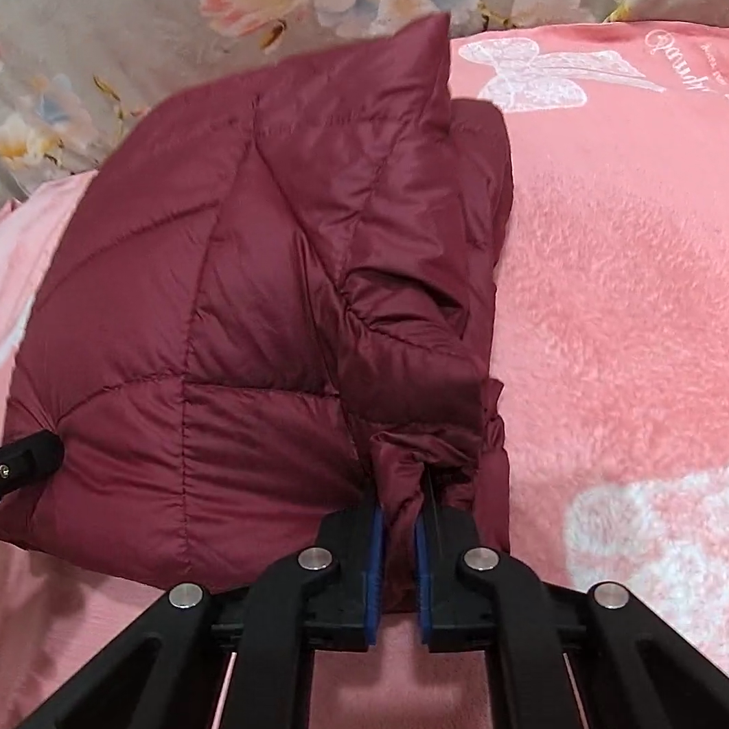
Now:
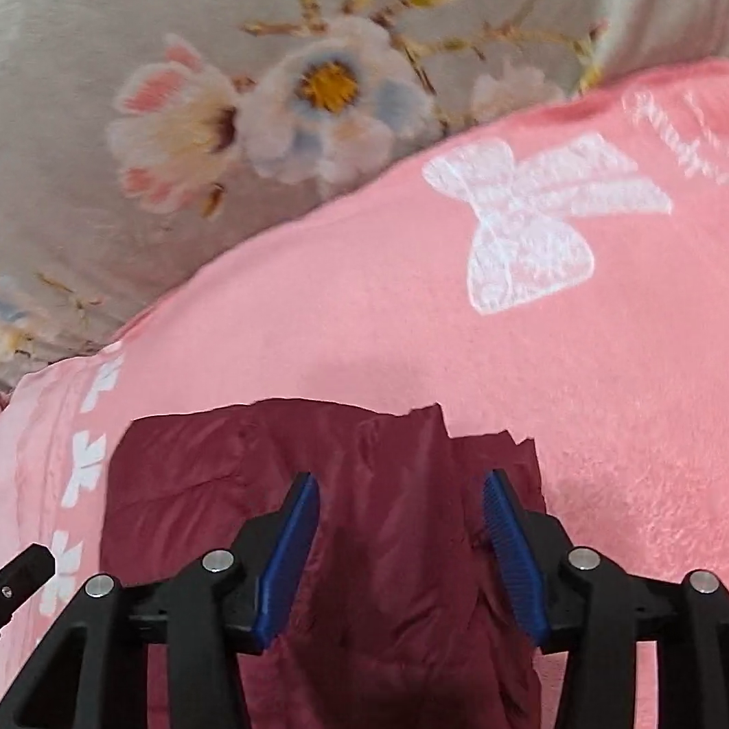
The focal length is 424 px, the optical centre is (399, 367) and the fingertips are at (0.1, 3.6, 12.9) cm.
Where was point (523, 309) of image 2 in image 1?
[518, 114]
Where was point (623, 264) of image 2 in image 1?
[611, 105]
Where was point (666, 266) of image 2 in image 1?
[649, 113]
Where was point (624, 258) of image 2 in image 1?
[613, 103]
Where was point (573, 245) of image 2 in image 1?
[571, 89]
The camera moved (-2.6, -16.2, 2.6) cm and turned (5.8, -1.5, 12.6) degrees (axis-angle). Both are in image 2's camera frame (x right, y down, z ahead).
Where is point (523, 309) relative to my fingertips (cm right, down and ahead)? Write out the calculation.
Match in image 1: (518, 114)
Lens distortion: too large to triangulate
Depth by eye ≈ 29.8 cm
Right of the camera ≈ 9.1 cm
Down from the camera ≈ -4.2 cm
From the fingertips = (right, down, depth) - fingertips = (9.1, -4.2, 29.8) - (0.1, 3.6, 12.9) = (9.0, -7.8, 16.9) cm
Is that point where the fingertips would close? no
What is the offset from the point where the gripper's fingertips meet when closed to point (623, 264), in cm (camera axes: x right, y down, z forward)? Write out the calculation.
Match in image 1: (611, 105)
Lens distortion: too large to triangulate
Depth by eye ≈ 28.2 cm
Right of the camera ≈ 17.0 cm
Down from the camera ≈ -7.8 cm
From the fingertips = (right, down, depth) - fingertips = (17.0, -7.8, 28.2) - (0.1, 3.6, 12.9) = (16.9, -11.4, 15.3) cm
Is that point where the fingertips would close? no
